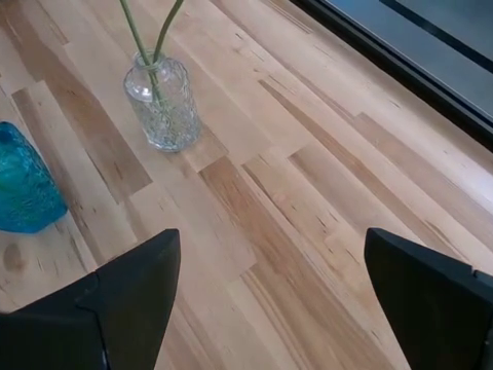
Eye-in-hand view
Swiping the blue vase toward the gripper: left or right, from the camera's view?
[A] left
[B] right
[B]
Which way should the camera pan to bring the blue vase to the middle of the frame: left or right?
[A] right
[B] left
[B]
